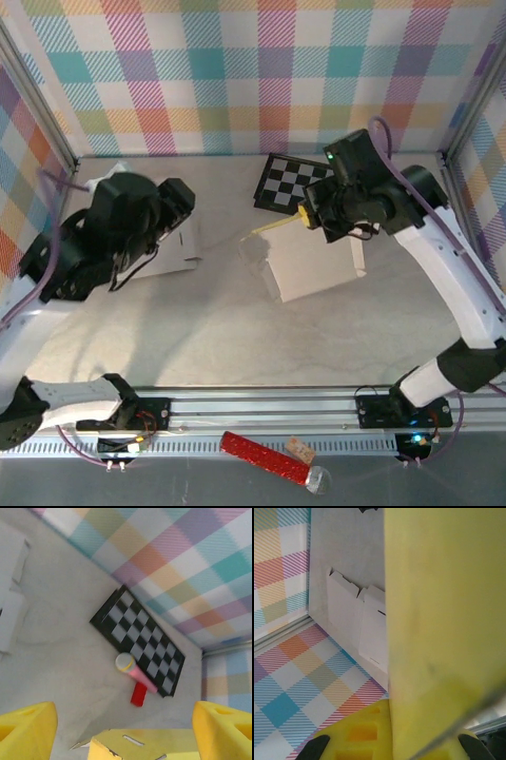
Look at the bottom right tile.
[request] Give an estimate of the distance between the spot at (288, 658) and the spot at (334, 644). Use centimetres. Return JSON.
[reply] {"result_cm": 18.7}
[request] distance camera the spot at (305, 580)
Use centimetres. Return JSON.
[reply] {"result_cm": 75.0}
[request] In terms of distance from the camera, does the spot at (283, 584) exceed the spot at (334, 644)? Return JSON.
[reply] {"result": false}
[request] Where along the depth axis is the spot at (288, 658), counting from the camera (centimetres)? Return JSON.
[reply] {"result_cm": 81.2}
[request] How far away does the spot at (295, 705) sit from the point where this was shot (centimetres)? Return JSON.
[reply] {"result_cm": 72.5}
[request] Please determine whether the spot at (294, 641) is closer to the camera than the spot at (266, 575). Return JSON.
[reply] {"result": false}
